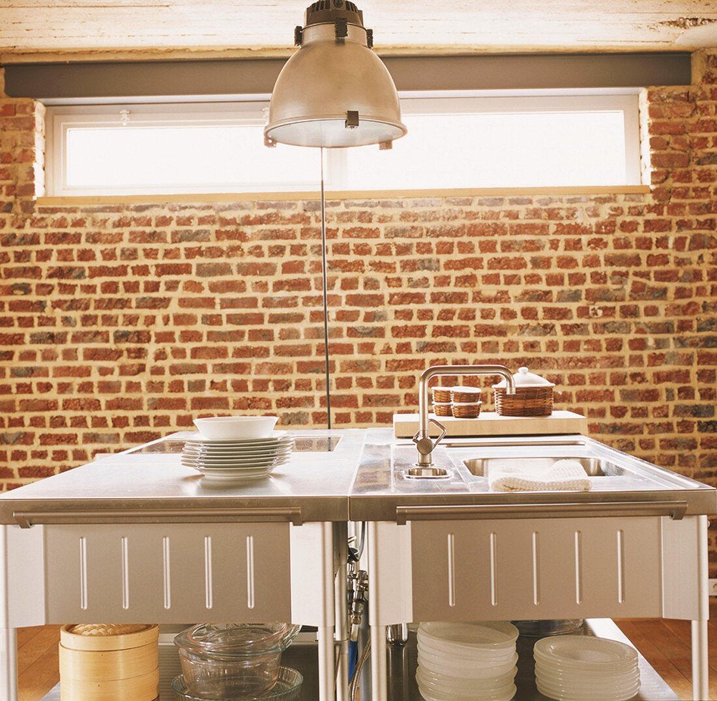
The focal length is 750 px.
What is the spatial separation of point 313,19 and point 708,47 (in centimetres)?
288

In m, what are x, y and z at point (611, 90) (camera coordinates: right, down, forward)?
(1.46, -1.49, 4.29)

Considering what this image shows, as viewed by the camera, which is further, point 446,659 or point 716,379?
point 716,379

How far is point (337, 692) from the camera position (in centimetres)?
172

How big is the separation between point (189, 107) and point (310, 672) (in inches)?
132

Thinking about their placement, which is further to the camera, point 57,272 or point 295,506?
point 57,272

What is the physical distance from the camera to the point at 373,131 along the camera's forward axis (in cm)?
239

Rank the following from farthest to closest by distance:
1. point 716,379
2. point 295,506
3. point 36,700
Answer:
point 716,379 → point 36,700 → point 295,506

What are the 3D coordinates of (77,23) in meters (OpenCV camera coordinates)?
(-1.42, -1.65, 3.76)

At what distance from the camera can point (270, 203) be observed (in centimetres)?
418

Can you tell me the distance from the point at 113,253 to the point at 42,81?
105 cm

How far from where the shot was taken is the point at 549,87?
13.8ft

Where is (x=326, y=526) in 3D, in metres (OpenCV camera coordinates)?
(-0.07, 0.40, 1.69)

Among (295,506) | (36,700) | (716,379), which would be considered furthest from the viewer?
(716,379)

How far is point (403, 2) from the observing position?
11.6 feet

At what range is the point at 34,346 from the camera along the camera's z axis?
4.18 m

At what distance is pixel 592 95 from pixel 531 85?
0.41 meters

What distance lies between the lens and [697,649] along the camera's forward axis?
1.66m

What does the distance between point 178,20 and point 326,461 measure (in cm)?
263

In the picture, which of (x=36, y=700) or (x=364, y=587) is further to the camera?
(x=36, y=700)

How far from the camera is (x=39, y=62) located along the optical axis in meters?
4.18

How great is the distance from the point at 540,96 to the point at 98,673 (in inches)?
149

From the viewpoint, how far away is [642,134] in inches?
169
